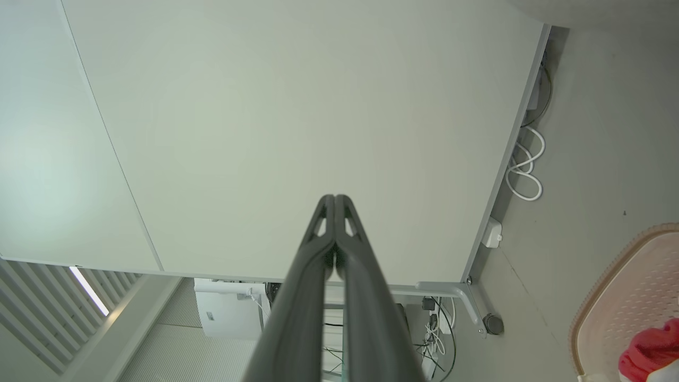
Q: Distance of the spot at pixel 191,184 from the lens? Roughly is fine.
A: 81 cm.
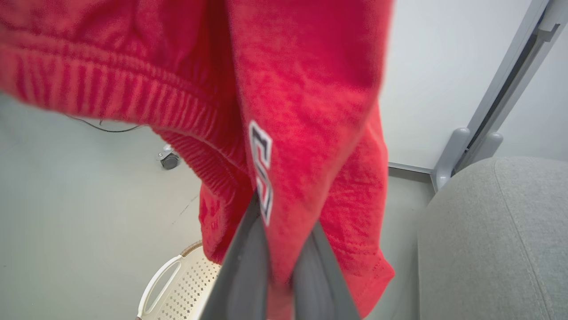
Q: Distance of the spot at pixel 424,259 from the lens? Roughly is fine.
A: 40 cm.
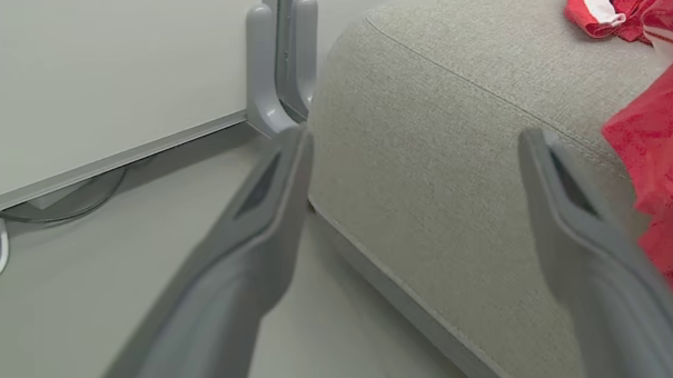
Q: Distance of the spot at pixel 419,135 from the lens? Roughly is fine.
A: 45 cm.
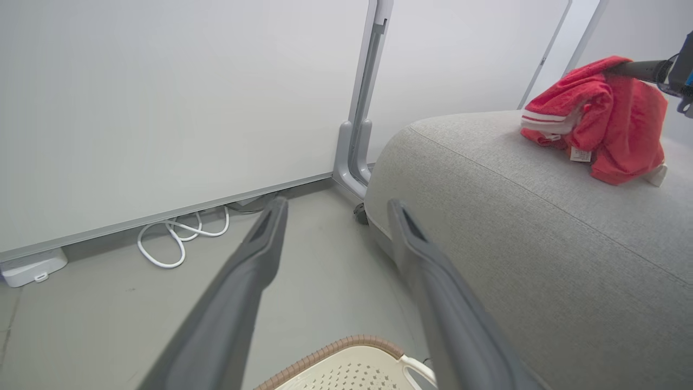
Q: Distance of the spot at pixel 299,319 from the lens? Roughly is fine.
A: 50 cm.
